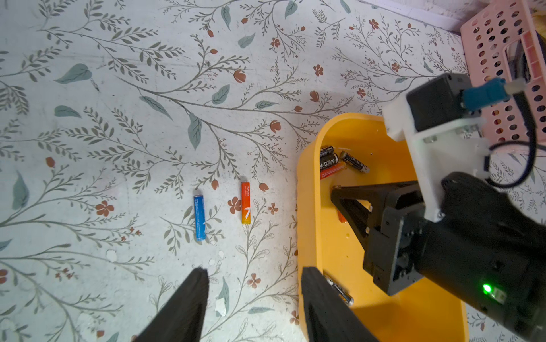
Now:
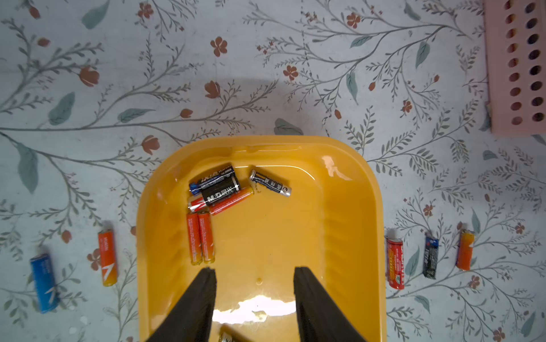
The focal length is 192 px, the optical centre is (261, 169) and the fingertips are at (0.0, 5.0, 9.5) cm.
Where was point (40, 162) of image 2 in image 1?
[203, 128]
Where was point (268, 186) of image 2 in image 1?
[353, 164]
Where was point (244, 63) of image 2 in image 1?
[333, 83]
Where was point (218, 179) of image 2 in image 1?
[324, 153]
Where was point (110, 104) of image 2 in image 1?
[251, 96]
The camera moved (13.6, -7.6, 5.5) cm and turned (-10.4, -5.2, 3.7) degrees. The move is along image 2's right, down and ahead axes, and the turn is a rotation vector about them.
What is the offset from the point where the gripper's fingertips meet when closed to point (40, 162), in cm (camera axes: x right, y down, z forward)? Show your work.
In image 1: (203, 128)
Lens distortion: small
Corrected for the turn = (203, 128) rotated by (10.4, 5.2, -3.7) degrees = (215, 95)
Parallax in x = 215 − 40 = 175 px
Pixels from centre = 215 − 261 = -46 px
Depth = (focal length × move right − pixels from centre × move ahead) / parallax = (192 × 13.6 − (-46) × 5.5) / 175 = (2611.2 − (-253)) / 175 = 2864.2 / 175 = 16.4 cm
Right of the camera = (x − centre x) × depth / focal length = (40 − 261) × 16.4 / 192 = -18.9 cm
Down from the camera = (y − centre y) × depth / focal length = (162 − 169) × 16.4 / 192 = -0.6 cm
From the fingertips = (right, down, depth) − fingertips = (-18.9, -0.6, 16.4) − (0.0, 5.0, 9.5) = (-18.9, -5.6, 6.9) cm
Between the fingers? no
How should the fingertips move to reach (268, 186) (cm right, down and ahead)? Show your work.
In image 1: (353, 164)
Lens distortion: small
Corrected for the turn = (353, 164) rotated by (10.4, 5.2, -3.7) degrees = (376, 120)
Parallax in x = 376 − 268 = 108 px
Pixels from centre = 376 − 261 = 115 px
Depth = (focal length × move right − pixels from centre × move ahead) / parallax = (192 × 13.6 − 115 × 5.5) / 108 = (2611.2 − 632.5) / 108 = 1978.7 / 108 = 18.3 cm
Right of the camera = (x − centre x) × depth / focal length = (268 − 261) × 18.3 / 192 = 0.7 cm
Down from the camera = (y − centre y) × depth / focal length = (186 − 169) × 18.3 / 192 = 1.6 cm
From the fingertips = (right, down, depth) − fingertips = (0.7, 1.6, 18.3) − (0.0, 5.0, 9.5) = (0.7, -3.4, 8.8) cm
Between the fingers? no
